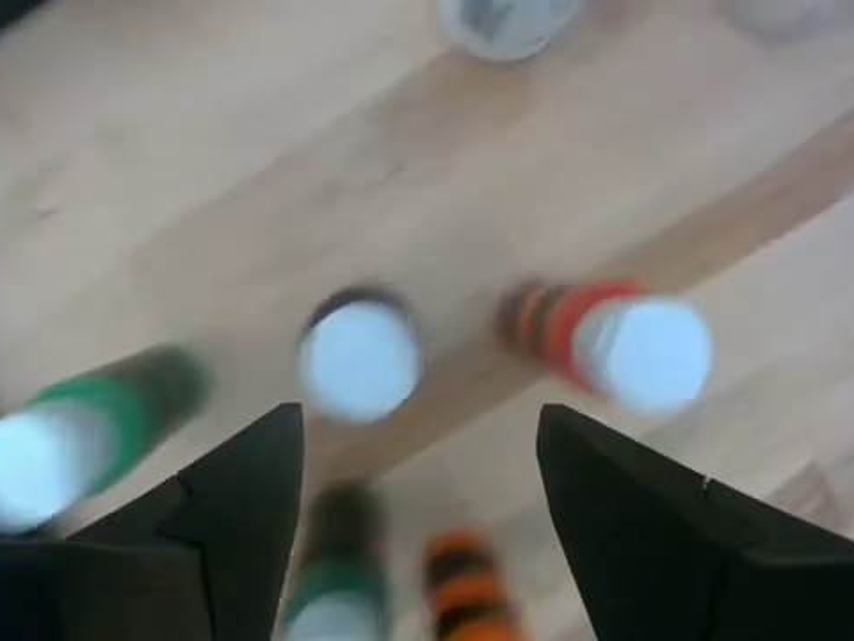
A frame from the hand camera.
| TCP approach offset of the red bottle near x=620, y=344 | 26 millimetres |
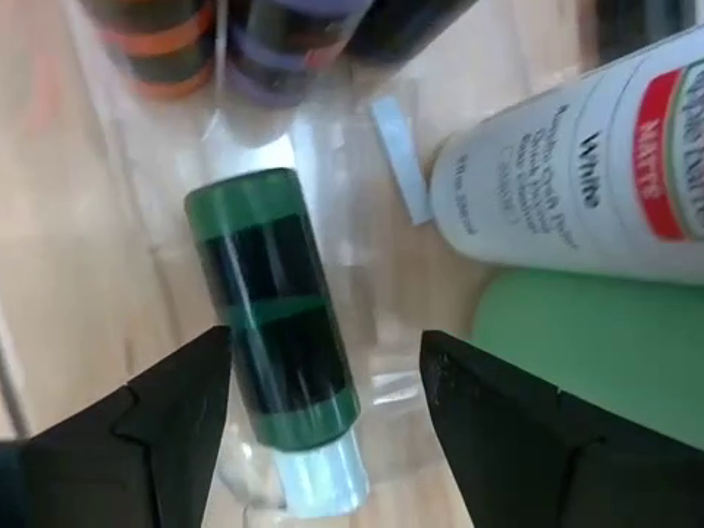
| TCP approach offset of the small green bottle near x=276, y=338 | 6 millimetres |
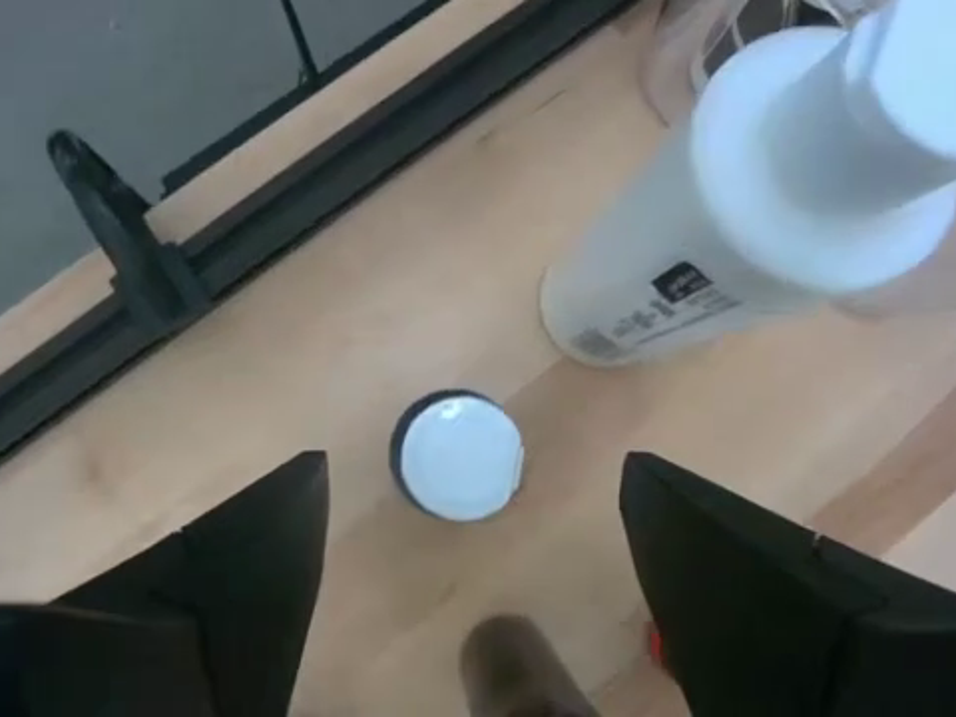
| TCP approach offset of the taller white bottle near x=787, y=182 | 15 millimetres |
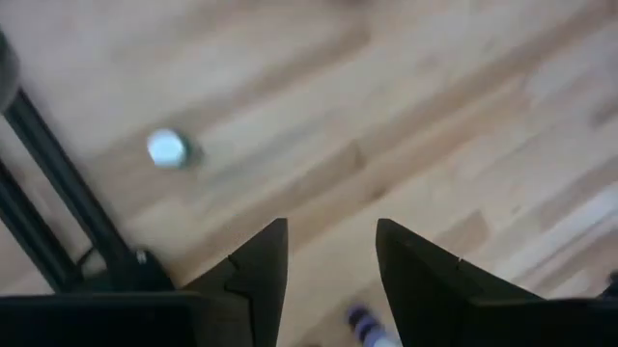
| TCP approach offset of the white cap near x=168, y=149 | 150 millimetres |
